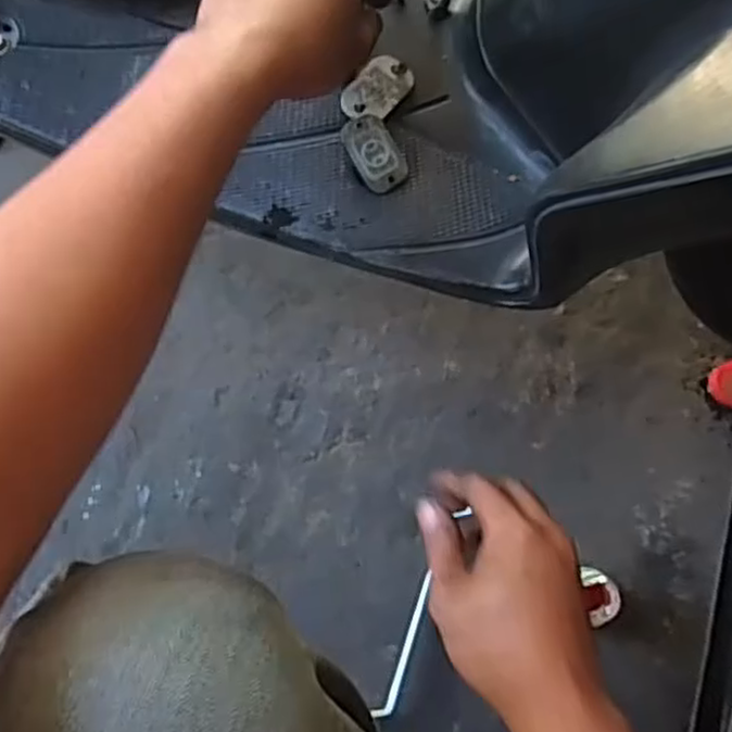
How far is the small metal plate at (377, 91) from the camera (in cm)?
49.6
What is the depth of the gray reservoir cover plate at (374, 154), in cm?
47.9
